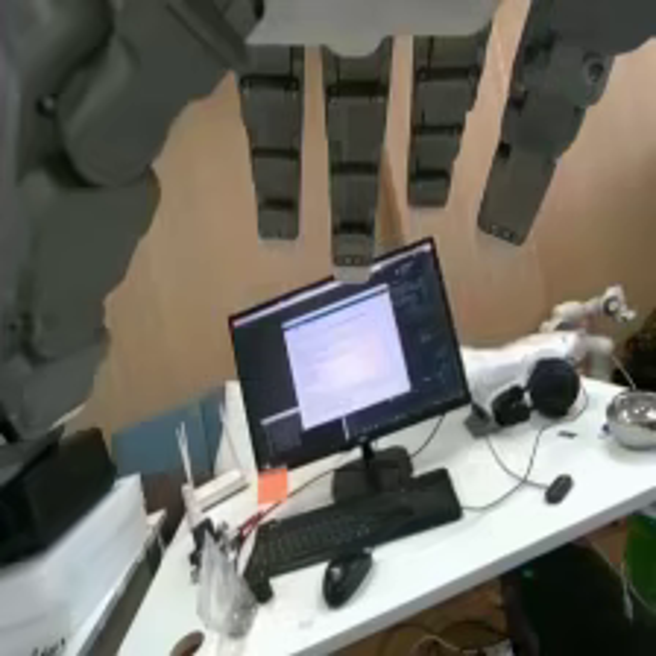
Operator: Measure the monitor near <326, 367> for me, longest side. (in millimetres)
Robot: It measures roughly 525 mm.
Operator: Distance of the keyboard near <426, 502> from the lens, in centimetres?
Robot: Roughly 81.0 cm.
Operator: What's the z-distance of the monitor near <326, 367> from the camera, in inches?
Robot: 39.1 in, roughly.
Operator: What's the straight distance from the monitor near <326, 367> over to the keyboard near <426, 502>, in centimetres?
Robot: About 33.4 cm.
